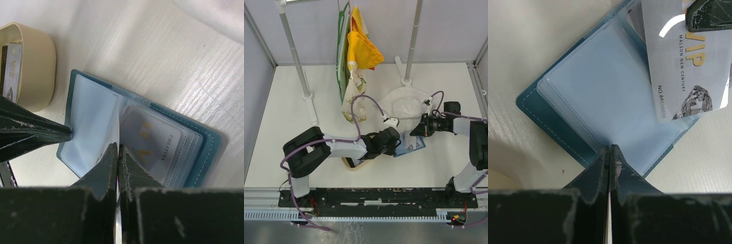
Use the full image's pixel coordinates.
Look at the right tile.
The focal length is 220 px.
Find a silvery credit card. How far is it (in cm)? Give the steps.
Position in the image: (686, 76)
Endpoints: (648, 61), (731, 51)
Span in the image = √((731 - 648)² + (61 - 51)²) = 84 px
Actual span ≈ 5.6 cm
Distance from the camera = focal length × actual span / span in the image = 220 × 5.6 / 84 = 14.7 cm
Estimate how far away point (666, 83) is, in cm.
14.9
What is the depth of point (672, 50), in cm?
14.0
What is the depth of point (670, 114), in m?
0.157
